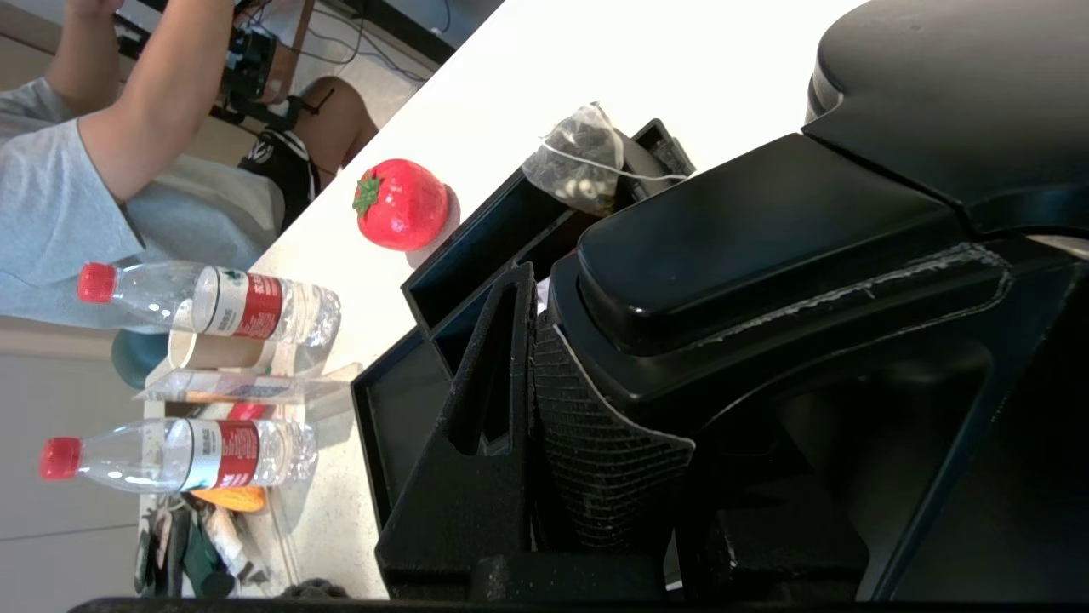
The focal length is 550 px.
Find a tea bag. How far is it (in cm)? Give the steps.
Pixel: (579, 161)
Edges: (551, 131), (614, 195)
Size in pixels = √((614 - 551)² + (195 - 131)²) = 90 px
True size ≈ 4.4 cm
Distance = focal length · true size / size in pixels = 550 · 4.4 / 90 = 26.9 cm
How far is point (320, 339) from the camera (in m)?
0.567
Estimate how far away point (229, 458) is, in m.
0.495
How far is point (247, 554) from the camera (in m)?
0.585
